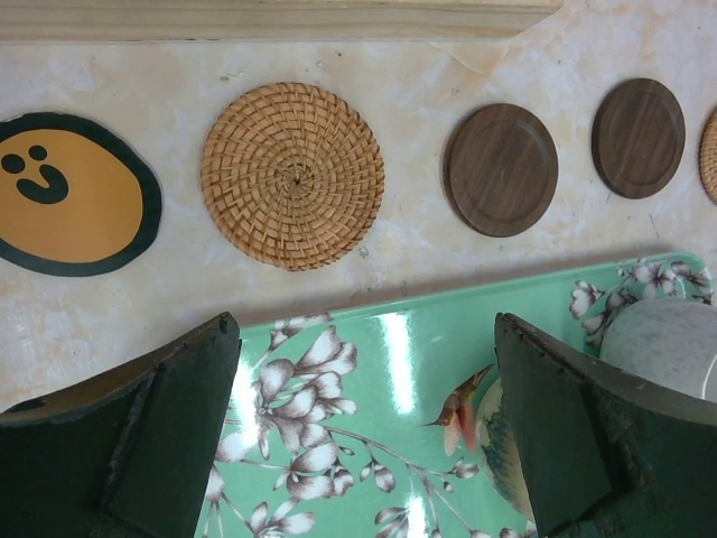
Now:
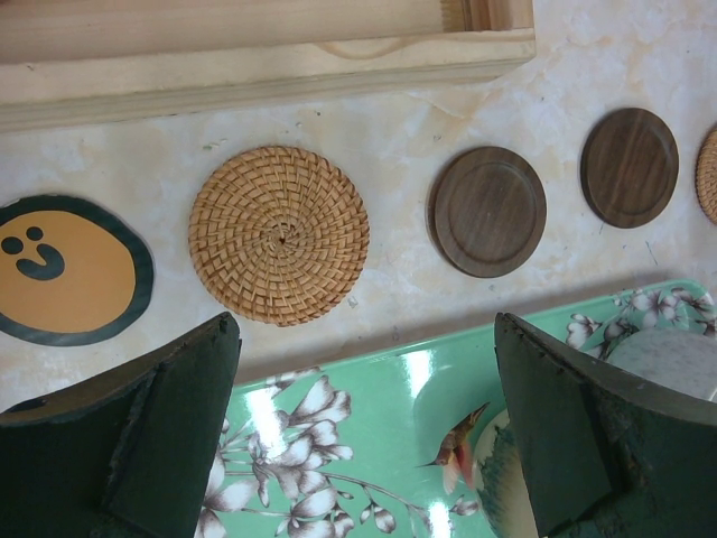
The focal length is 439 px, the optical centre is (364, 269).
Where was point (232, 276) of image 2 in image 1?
[243, 214]
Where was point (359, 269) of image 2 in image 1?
[372, 217]
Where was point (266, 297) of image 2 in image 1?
[277, 239]
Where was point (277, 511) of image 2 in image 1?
[277, 464]
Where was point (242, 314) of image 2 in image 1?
[252, 255]
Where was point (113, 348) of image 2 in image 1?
[115, 282]
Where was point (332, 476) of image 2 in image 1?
[334, 431]
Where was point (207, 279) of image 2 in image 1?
[218, 216]
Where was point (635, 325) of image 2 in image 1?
[636, 296]
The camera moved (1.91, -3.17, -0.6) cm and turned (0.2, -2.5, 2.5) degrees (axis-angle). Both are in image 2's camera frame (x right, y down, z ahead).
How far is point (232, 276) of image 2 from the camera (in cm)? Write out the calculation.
In image 1: (243, 214)
Lens distortion: small
Without the rotation = (243, 214) rotated by (-0.2, 2.5, -2.5) degrees = (261, 221)
Disparity in y = 221 − 276 = -55 px
Pixels from centre = 221 − 269 = -48 px
Depth = (focal length × move down − pixels from centre × move ahead) / disparity = (439 × (-3.17) − (-48) × (-0.6)) / (-55) = (-1391.63 − 28.8) / (-55) = -1420.43 / (-55) = 25.8 cm
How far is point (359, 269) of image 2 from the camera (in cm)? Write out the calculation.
In image 1: (372, 217)
Lens distortion: small
Without the rotation = (372, 217) rotated by (-0.2, 2.5, -2.5) degrees = (389, 218)
Disparity in y = 218 − 269 = -51 px
Pixels from centre = 218 − 269 = -51 px
Depth = (focal length × move down − pixels from centre × move ahead) / disparity = (439 × (-3.17) − (-51) × (-0.6)) / (-51) = (-1391.63 − 30.6) / (-51) = -1422.23 / (-51) = 27.9 cm
